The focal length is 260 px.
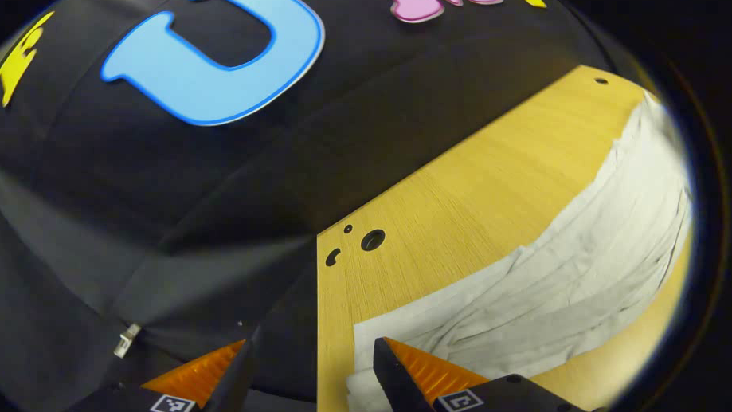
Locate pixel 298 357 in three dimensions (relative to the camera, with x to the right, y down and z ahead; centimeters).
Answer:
(-17.1, 49.0, 58.9)

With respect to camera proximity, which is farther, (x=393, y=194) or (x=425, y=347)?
(x=393, y=194)

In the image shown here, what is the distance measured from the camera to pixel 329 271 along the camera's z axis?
0.516 meters

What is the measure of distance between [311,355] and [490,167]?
0.722 metres

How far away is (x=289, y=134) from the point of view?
395mm

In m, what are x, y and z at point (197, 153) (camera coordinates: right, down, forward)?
(-0.267, -0.105, 0.341)

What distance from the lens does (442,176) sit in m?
0.555

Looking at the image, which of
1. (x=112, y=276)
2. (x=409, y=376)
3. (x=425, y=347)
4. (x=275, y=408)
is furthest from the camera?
(x=275, y=408)

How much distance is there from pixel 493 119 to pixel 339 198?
1.461ft

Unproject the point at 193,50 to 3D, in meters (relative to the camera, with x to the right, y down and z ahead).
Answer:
(-0.214, -0.255, 0.227)

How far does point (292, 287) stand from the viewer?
24.48 inches

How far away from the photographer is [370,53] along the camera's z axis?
0.338 m

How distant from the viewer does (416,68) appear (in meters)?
0.383

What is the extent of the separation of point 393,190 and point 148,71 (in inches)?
22.87

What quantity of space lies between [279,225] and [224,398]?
51.8 centimetres

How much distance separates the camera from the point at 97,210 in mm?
295

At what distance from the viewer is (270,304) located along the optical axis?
0.582 meters

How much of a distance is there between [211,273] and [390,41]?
2.155 feet

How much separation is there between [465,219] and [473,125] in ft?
0.892

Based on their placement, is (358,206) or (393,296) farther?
(358,206)

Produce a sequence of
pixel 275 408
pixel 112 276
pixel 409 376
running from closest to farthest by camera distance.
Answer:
pixel 409 376 < pixel 112 276 < pixel 275 408

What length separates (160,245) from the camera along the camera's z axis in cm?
41.7

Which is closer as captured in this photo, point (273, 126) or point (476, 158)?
point (273, 126)
